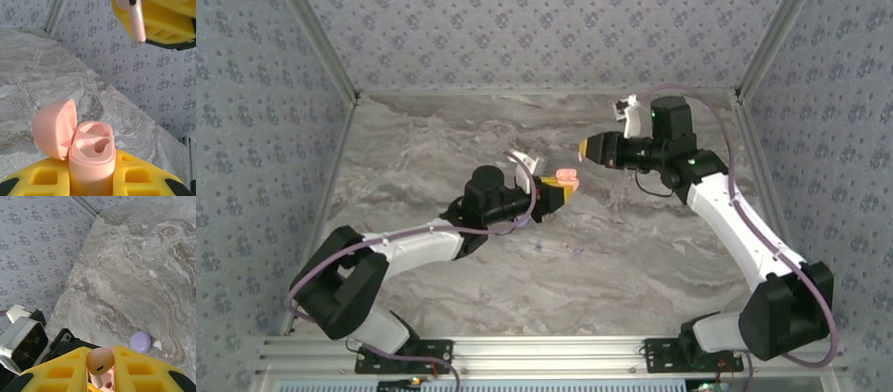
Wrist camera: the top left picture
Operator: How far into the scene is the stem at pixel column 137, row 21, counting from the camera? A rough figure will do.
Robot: 0.07 m
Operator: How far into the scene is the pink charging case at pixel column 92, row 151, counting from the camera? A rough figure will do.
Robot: 0.07 m
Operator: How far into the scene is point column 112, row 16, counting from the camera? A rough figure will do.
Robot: 0.61 m
